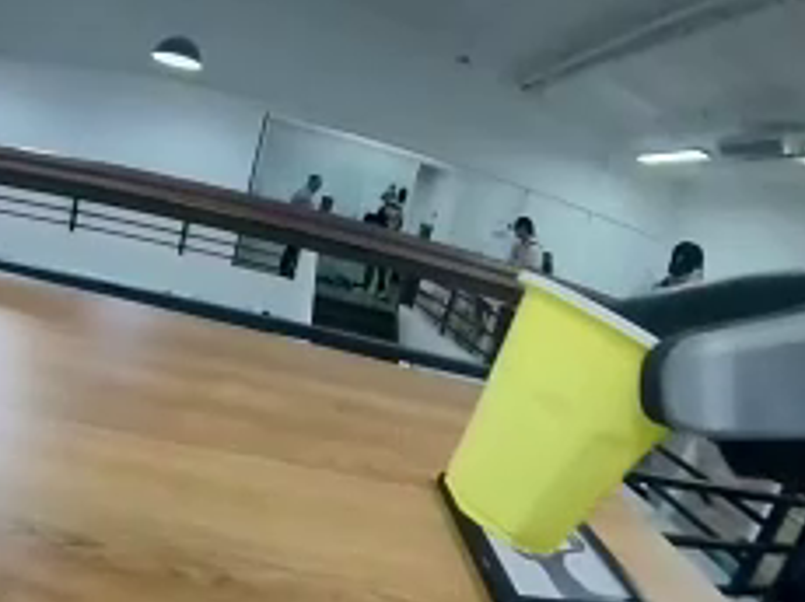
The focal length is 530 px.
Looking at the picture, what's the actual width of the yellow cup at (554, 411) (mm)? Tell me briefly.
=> 54 mm
